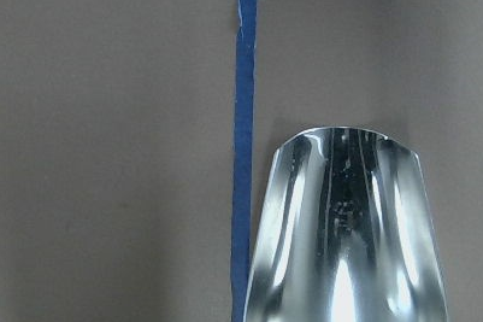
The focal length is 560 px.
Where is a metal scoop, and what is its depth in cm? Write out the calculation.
Location: (347, 316)
Opposite edges: (246, 303), (445, 303)
Size in the image = 445 - 246 = 199 px
True size ~ 9.9 cm
Distance = focal length * true size / size in the image = 560 * 9.9 / 199 = 27.9 cm
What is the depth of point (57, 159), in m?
0.294
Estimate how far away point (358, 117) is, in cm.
29.1
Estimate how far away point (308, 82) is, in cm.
28.9
